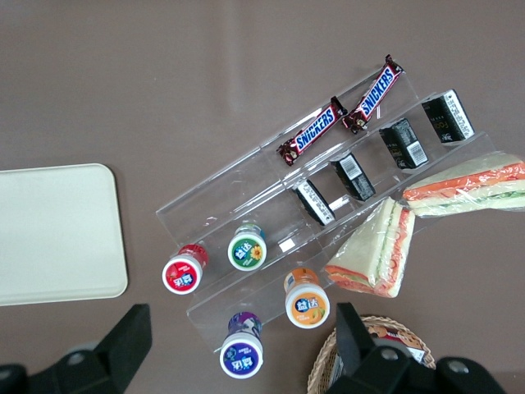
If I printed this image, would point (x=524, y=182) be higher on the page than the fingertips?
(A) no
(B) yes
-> (B) yes
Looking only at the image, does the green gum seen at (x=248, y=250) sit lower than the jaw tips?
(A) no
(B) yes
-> (A) no
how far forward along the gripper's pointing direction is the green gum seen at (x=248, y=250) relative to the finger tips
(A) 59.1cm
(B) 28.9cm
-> (B) 28.9cm
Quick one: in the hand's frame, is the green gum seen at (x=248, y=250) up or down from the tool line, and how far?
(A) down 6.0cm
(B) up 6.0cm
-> (A) down 6.0cm
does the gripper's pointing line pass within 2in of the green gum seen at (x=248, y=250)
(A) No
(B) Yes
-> (A) No
